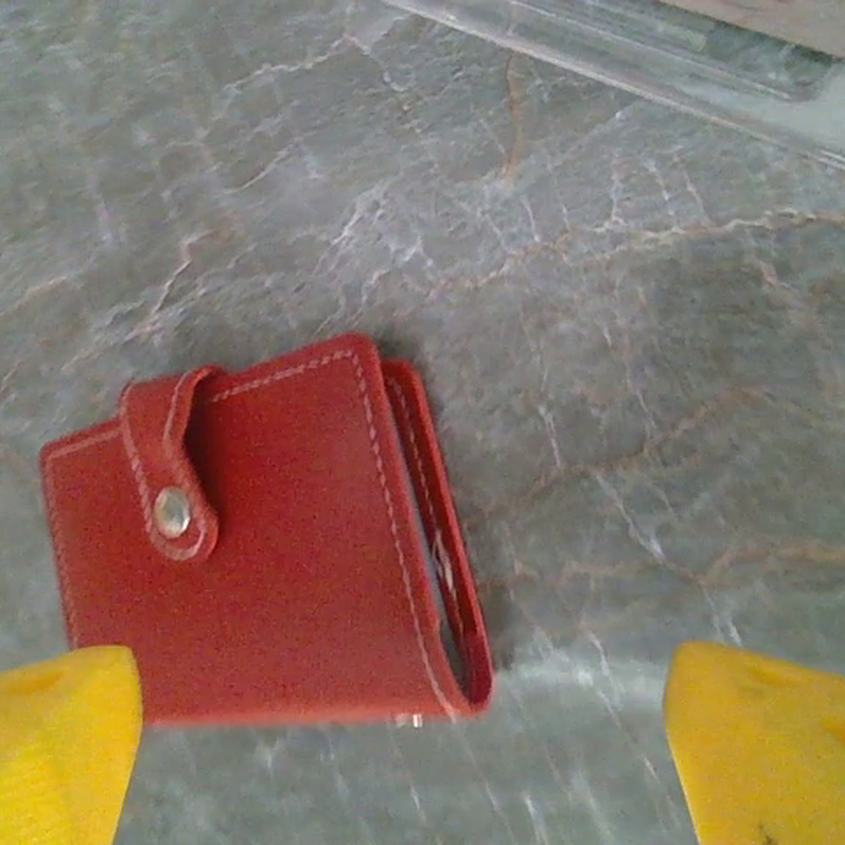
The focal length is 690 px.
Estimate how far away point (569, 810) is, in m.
0.140
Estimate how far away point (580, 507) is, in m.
0.129
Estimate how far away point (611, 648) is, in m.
0.130
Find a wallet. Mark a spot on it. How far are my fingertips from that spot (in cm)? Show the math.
Where the fingertips would meet: pixel (400, 675), depth ≈ 9.3 cm
Wallet: pixel (256, 532), depth ≈ 14.4 cm
Ahead = object depth − fingertip depth = 14.4 − 9.3 = 5.1 cm
Right of the fingertips ≈ -3.0 cm
Down from the fingertips ≈ -1.1 cm
Total distance = √(ahead² + right² + down²) = √(5.1² + (-3.0)² + (-1.1)²) = 6.0 cm
